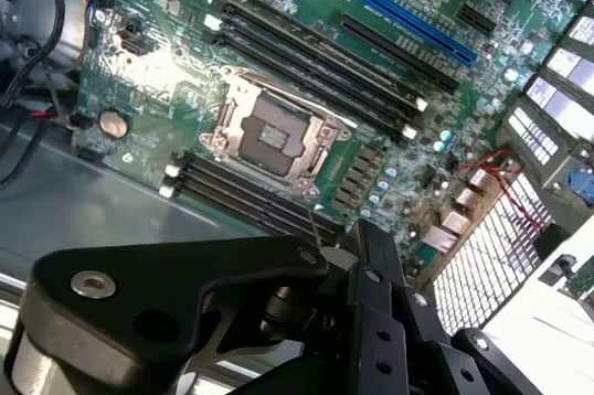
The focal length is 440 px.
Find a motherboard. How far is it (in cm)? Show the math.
Position in the image: (303, 116)
Edge pixels: (74, 137), (495, 137)
Apparent size = 495 - 74 = 421 px
Real size ≈ 32.6 cm
Depth = focal length × real size / apparent size = 440 × 32.6 / 421 = 34.1 cm
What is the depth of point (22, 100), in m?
0.330
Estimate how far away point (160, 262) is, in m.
0.083
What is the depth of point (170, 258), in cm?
8.5
